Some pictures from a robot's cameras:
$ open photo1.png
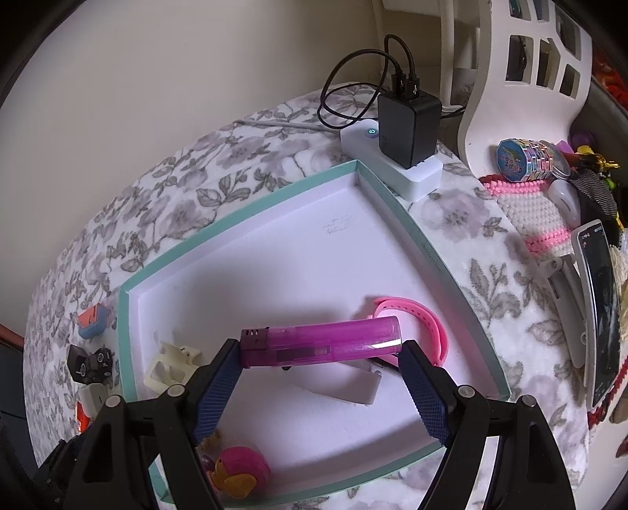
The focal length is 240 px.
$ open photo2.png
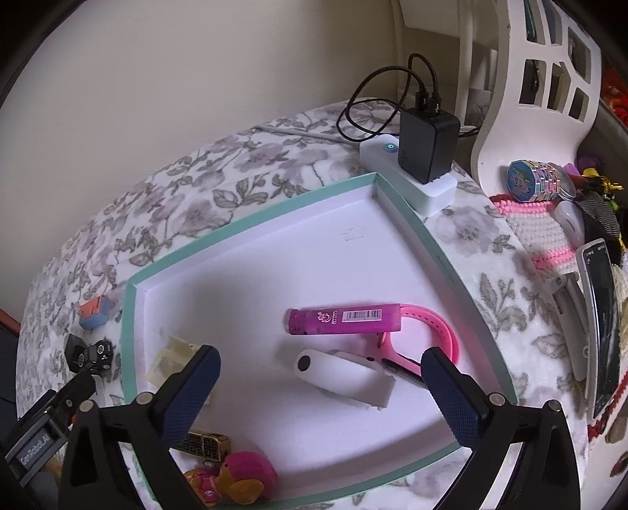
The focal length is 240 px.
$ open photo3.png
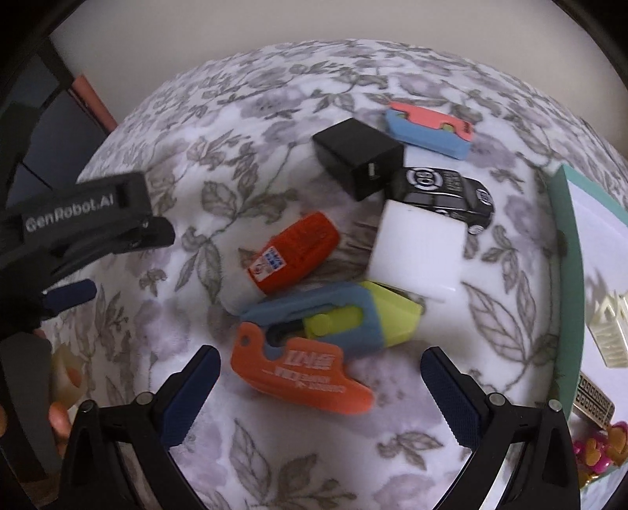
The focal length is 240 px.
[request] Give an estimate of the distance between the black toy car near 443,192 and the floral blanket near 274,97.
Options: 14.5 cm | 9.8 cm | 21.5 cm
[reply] 21.5 cm
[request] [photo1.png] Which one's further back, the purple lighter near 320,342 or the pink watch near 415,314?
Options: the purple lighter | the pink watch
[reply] the pink watch
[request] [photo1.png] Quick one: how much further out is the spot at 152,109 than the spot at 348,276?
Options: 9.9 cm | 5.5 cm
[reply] 9.9 cm
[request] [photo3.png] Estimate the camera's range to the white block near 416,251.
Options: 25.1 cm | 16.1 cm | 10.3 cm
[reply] 10.3 cm
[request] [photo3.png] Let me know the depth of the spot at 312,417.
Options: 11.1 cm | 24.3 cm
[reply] 11.1 cm
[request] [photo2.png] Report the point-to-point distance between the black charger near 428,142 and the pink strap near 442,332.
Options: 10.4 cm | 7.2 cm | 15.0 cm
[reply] 15.0 cm
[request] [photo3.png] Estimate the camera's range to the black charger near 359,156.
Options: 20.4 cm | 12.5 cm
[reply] 12.5 cm
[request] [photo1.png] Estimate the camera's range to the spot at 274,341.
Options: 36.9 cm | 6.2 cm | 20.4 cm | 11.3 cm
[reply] 11.3 cm
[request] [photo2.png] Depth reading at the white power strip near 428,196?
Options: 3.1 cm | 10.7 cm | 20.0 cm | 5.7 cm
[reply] 20.0 cm
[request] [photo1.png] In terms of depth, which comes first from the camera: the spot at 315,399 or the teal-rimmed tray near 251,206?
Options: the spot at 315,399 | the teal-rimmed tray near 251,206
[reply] the spot at 315,399
